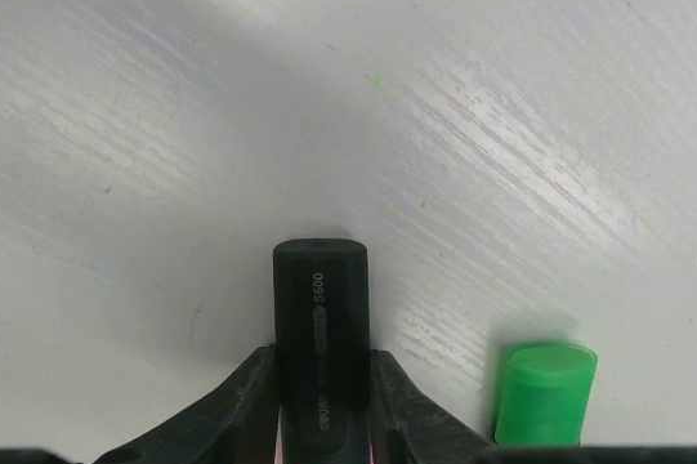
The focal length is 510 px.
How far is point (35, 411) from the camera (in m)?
0.151
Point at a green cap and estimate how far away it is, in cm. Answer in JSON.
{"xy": [549, 378], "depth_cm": 14.1}
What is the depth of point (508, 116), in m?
0.122
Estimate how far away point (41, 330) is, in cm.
13.9
